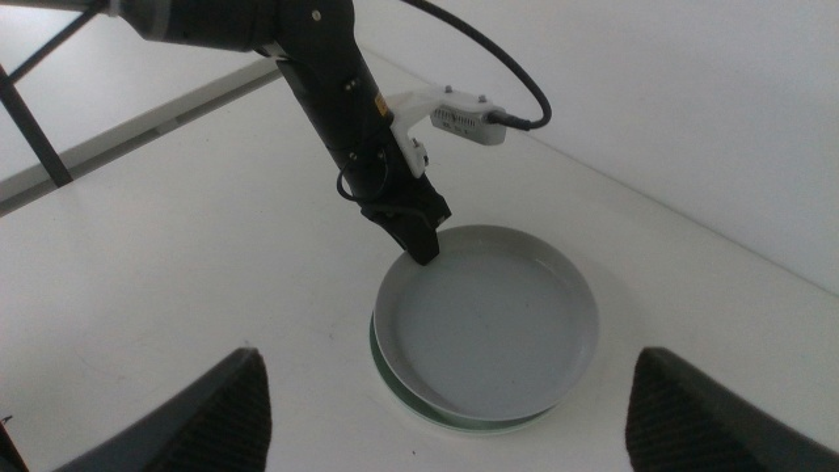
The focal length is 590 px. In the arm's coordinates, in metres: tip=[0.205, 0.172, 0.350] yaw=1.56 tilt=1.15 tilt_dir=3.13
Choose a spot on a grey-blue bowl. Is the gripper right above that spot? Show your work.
Grey-blue bowl: pixel (492, 321)
Where the gripper would land: below the picture
Offset right in the picture ≈ 0.055 m
Offset up in the picture ≈ 0.271 m
Picture right, in the arm's axes = (cos(yaw), sin(yaw)) = (cos(1.56), sin(1.56)) = (0.011, 1.000)
Picture up, in the arm's axes = (-sin(yaw), cos(yaw)) = (-1.000, 0.011)
Move = offset right · picture right + offset up · picture up = 0.055 · (0.011, 1.000) + 0.271 · (-1.000, 0.011) = (-0.270, 0.058) m
New position = tip + move = (0.205, 0.172) + (-0.270, 0.058) = (-0.065, 0.230) m
Distance to move = √((-0.270)² + 0.058²) = 0.276 m
Lined up (within 0.02 m)? 0.276 ≥ 0.02, so no
